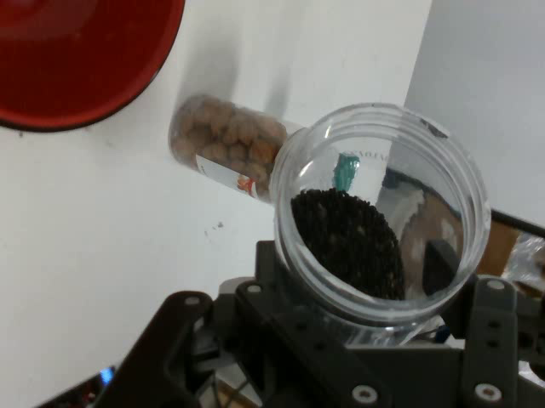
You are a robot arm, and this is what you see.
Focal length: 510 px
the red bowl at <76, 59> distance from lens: 29.2 cm
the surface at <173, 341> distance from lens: 11.8 cm
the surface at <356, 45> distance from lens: 60.1 cm
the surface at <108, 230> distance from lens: 39.5 cm
